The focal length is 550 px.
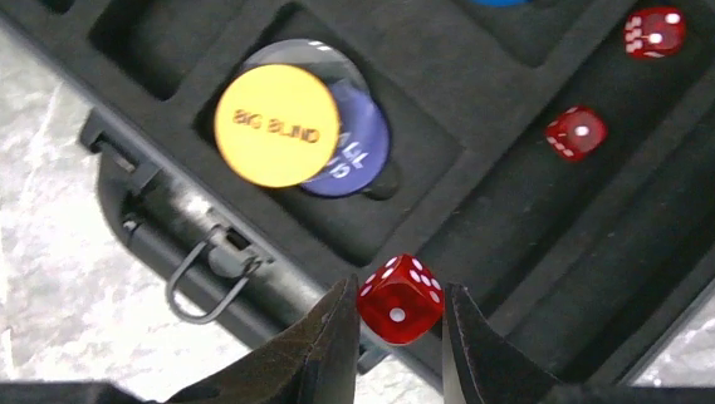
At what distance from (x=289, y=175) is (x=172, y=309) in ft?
0.303

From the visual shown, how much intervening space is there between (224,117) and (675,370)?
0.835ft

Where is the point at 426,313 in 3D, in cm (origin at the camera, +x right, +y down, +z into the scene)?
(1.8, 2.9, 14.0)

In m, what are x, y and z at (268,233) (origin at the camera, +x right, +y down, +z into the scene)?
(-0.036, 0.013, 0.227)

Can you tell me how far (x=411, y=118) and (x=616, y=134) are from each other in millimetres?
91

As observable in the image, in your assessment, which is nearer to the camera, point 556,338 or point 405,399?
point 556,338

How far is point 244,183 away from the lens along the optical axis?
0.744 feet

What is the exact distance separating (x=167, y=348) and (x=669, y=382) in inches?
10.37

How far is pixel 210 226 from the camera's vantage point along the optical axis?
272 millimetres

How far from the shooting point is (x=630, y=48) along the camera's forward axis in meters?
0.226

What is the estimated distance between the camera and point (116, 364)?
0.294 metres

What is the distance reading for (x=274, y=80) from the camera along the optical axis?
0.726ft

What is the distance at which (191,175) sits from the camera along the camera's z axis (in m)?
0.228

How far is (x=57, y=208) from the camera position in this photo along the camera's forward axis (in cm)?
29.1

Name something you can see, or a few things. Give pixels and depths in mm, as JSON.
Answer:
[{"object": "die", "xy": [401, 304], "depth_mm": 140}, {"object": "case", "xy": [382, 13], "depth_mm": 217}]

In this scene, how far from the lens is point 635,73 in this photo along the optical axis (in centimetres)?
22.9

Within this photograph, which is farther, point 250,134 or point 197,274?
point 197,274

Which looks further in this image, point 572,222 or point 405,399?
point 405,399
